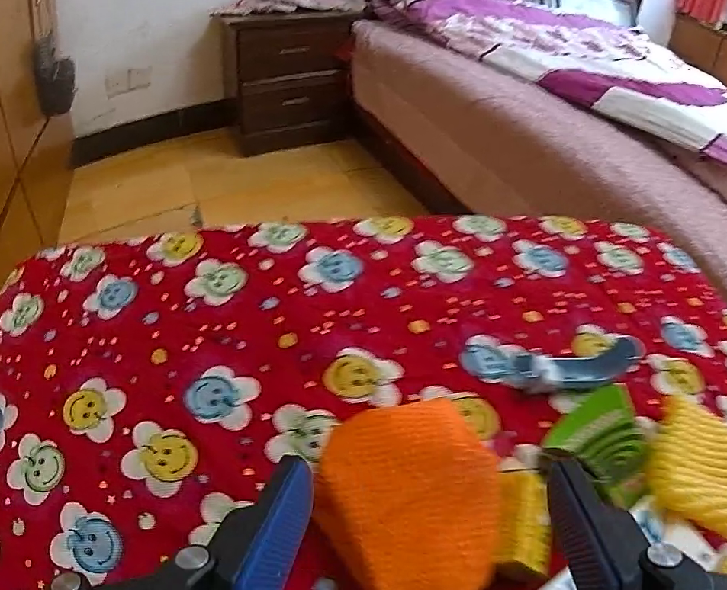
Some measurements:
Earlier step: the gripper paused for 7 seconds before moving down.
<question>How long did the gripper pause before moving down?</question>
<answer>7 seconds</answer>
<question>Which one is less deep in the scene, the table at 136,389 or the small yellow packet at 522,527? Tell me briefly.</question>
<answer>It looks like the small yellow packet is nearer.</answer>
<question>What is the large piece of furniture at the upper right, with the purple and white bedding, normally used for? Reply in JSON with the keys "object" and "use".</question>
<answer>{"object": "bed", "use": "sleeping or resting"}</answer>
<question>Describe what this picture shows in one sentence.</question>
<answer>A gripper with two dark and blue fingers is at an orange item on a red surface patterned with smiling flowers, with other small colourful things nearby and a bedroom behind.</answer>
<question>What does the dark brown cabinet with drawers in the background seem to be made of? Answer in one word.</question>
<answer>Wood</answer>
